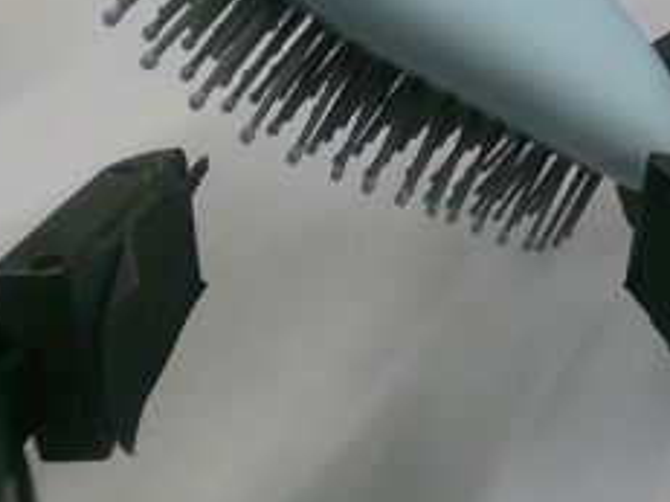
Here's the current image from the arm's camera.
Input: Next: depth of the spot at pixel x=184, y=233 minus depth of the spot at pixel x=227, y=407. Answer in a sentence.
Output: Depth difference is -0.071 m.
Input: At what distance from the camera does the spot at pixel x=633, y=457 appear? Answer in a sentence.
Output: The camera is 0.186 m from the spot at pixel x=633, y=457.
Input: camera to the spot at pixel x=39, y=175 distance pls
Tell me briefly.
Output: Roughly 0.212 m.
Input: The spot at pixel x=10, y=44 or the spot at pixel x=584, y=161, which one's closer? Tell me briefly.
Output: Closer: the spot at pixel x=584, y=161
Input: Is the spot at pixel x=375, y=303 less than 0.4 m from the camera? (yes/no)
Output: yes
